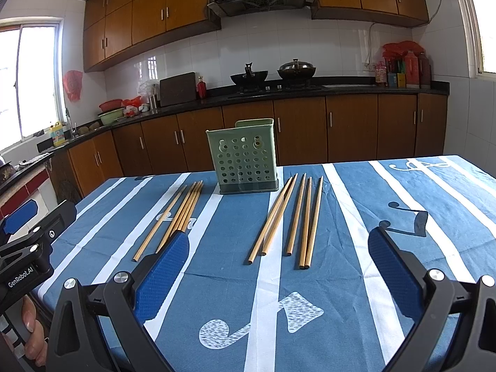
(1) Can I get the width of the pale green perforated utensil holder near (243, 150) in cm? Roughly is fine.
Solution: 13 centimetres
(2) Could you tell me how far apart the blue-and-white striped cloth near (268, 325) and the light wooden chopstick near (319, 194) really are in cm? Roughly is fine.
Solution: 28 centimetres
